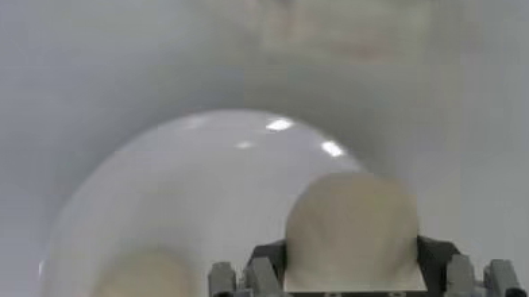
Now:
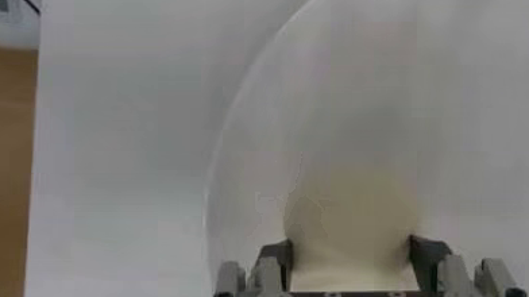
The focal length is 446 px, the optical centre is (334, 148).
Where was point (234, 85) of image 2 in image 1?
[63, 203]
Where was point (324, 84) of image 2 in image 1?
[126, 202]
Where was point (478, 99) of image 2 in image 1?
[235, 205]
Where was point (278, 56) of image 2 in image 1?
[91, 188]
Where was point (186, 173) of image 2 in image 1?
[26, 265]
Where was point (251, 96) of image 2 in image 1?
[72, 214]
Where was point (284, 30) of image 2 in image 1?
[94, 172]
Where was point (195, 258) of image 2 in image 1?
out of view
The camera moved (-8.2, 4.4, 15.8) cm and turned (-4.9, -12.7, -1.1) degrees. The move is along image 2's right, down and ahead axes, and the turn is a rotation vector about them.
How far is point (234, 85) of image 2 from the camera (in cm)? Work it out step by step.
Same point in image 1: (63, 203)
Lens distortion: small
Corrected for the turn = (63, 203) rotated by (4.9, 12.7, 1.1) degrees = (185, 157)
Shift in y = 157 − 85 = 72 px
Pixels from centre = 157 − 148 = 9 px
Depth = (focal length × move down − pixels from centre × move ahead) / shift = (446 × 4.4 − 9 × 15.8) / 72 = (1962.4 − 142.2) / 72 = 1820.2 / 72 = 25.3 cm
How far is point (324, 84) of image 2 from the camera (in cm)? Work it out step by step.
Same point in image 1: (126, 202)
Lens distortion: small
Corrected for the turn = (126, 202) rotated by (4.9, 12.7, 1.1) degrees = (237, 158)
Shift in x = 237 − 324 = -87 px
Pixels from centre = 237 − 334 = -97 px
Depth = (focal length × move right − pixels from centre × move ahead) / shift = (446 × (-8.2) − (-97) × 15.8) / (-87) = (-3657.2 − (-1532.6)) / (-87) = -2124.6 / (-87) = 24.4 cm
